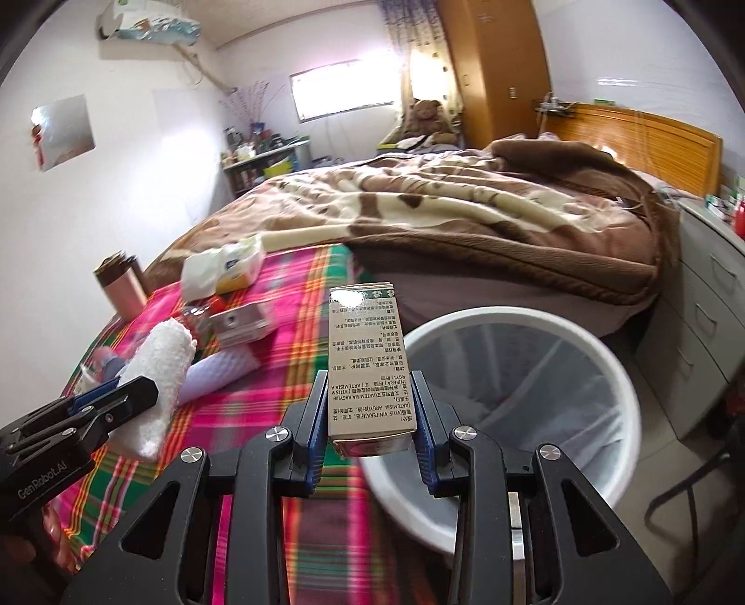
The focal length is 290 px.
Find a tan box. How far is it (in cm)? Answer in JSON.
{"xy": [371, 406], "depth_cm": 9.1}
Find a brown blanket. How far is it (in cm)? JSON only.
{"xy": [544, 213], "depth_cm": 54.9}
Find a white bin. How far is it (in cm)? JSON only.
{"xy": [526, 377], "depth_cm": 29.1}
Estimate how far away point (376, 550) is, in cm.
13.2
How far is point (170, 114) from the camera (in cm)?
132.1
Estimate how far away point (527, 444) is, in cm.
27.8
